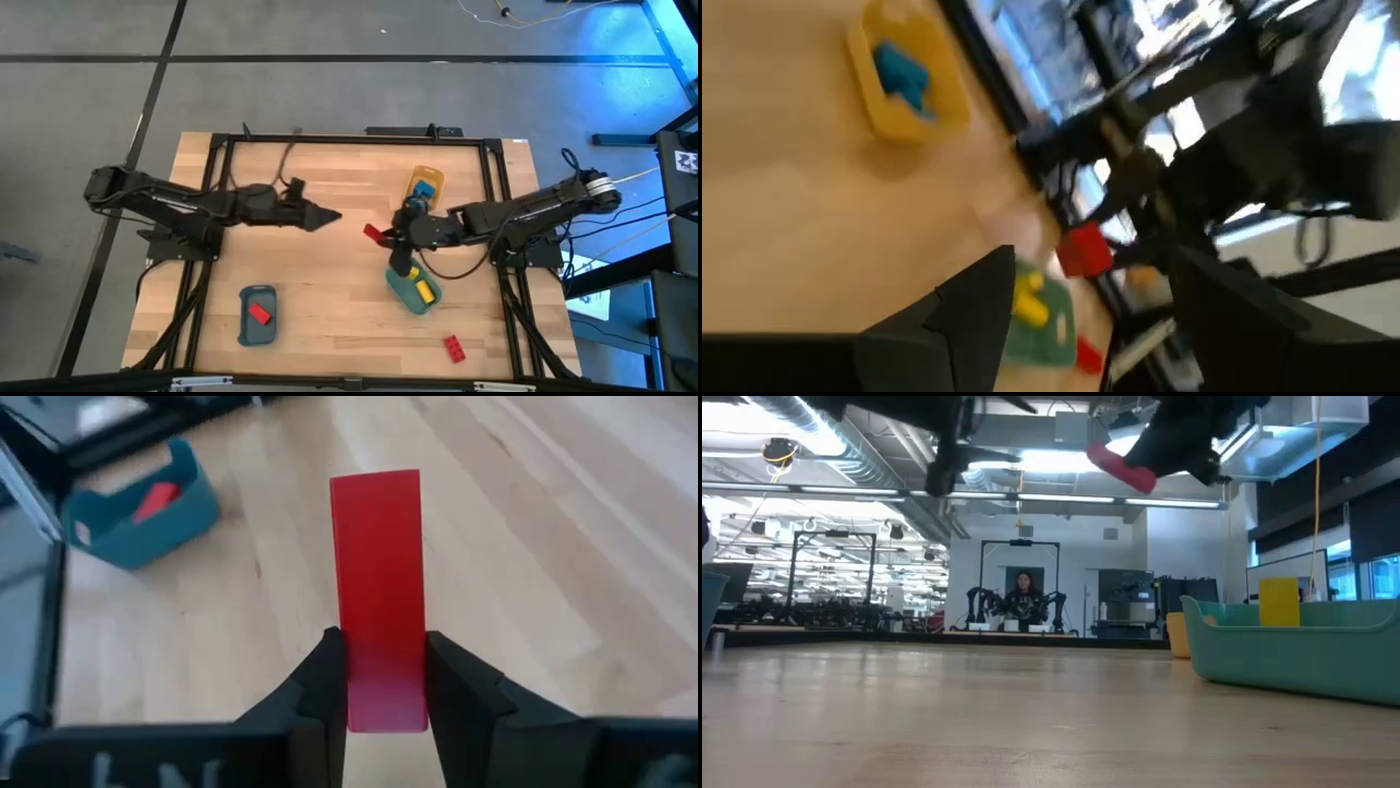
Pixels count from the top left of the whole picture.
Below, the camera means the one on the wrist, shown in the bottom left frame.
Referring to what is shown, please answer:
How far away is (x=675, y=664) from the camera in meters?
0.248

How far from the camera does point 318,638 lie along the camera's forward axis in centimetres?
31.3

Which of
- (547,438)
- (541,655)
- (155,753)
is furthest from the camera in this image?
(547,438)

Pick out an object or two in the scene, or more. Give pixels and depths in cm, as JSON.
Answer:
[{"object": "red block", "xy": [378, 592], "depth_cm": 9.8}]

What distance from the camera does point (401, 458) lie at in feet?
1.288

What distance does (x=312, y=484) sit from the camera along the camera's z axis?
1.321 feet

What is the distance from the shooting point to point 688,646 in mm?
251

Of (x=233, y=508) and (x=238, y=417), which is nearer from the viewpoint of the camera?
(x=233, y=508)

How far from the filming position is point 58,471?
1.606 feet

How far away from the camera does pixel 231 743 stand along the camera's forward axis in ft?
0.112

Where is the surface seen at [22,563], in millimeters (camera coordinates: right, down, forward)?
(-408, -35, 441)

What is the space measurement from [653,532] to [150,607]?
1.561 ft

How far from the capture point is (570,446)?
13.86 inches

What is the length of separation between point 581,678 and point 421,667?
0.222m

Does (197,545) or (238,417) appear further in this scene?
(238,417)

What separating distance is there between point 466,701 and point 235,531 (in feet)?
1.205

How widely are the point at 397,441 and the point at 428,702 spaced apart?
37.4 cm

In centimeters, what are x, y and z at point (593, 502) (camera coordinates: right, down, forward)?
(22.5, -7.9, 31.8)
